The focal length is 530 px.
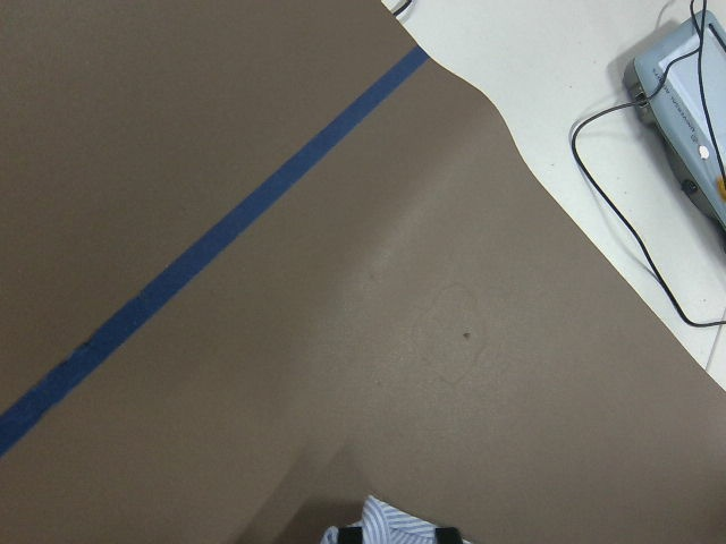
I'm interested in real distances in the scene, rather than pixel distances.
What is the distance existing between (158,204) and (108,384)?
0.074 metres

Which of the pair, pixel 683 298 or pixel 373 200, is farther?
pixel 683 298

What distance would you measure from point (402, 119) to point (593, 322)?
165 mm

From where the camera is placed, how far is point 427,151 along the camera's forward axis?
29.1cm

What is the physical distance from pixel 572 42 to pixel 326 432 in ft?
1.710

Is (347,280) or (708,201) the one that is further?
(708,201)

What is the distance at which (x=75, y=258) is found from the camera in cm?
19.9

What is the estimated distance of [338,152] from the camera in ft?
0.867

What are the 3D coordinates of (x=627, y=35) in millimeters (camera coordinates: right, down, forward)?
(310, -282, 617)

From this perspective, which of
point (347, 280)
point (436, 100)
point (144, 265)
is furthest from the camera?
point (436, 100)

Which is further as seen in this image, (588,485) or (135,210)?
(588,485)

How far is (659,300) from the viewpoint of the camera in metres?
0.524

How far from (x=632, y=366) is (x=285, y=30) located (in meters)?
0.278

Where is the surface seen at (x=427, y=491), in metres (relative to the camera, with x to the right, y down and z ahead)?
(0.029, 0.099, 0.240)

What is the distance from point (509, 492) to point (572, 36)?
0.499m

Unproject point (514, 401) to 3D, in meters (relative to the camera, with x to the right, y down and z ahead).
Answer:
(0.079, 0.066, 0.275)

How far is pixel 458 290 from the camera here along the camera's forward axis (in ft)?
0.909

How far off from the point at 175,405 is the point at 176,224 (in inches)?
2.88

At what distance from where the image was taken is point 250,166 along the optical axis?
0.790 ft

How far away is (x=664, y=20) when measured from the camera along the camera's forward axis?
26.26 inches

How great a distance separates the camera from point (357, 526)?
0.207 m

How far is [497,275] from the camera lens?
0.292 metres

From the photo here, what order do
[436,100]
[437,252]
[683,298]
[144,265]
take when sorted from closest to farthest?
[144,265]
[437,252]
[436,100]
[683,298]
